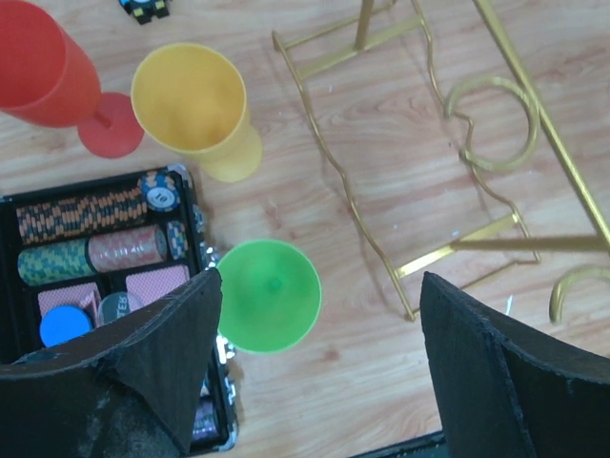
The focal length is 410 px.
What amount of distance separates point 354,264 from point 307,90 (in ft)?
0.679

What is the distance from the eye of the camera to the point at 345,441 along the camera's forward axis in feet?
1.498

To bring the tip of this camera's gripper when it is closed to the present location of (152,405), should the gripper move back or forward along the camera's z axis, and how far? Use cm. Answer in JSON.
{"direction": "back", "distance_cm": 6.0}

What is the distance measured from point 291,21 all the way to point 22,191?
359 mm

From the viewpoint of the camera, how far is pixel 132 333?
8.9 cm

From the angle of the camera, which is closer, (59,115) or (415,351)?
(59,115)

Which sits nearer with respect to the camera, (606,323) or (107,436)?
(107,436)

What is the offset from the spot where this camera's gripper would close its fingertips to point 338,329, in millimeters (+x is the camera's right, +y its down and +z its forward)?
(33, 95, 313)

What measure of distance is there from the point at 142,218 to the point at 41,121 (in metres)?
0.131

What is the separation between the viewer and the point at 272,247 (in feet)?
1.024

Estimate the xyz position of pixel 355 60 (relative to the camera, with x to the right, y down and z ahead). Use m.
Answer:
(0.058, -0.195, 0.477)

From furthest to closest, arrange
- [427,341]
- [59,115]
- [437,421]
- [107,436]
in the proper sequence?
[437,421] → [59,115] → [427,341] → [107,436]

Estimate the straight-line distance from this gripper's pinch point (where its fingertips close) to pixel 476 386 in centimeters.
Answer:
6.8

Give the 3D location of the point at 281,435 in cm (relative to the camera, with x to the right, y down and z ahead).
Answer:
(-2.6, 23.0, 45.7)

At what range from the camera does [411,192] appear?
46.9 cm

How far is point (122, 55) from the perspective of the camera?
0.477 metres

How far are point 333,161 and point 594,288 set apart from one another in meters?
0.339

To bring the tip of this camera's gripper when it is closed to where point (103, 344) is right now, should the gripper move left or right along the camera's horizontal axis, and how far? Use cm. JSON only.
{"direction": "left", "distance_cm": 4.6}

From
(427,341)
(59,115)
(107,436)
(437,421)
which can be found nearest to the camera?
(107,436)

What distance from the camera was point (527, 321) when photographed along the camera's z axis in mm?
462

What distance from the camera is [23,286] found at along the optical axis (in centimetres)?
43.6

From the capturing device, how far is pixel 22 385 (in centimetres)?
5.1

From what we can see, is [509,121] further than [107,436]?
Yes

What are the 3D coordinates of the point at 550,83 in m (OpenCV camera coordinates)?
(0.292, -0.173, 0.475)

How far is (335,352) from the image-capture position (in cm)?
46.1

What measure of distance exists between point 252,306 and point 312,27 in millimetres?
329

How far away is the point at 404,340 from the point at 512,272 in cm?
14.8
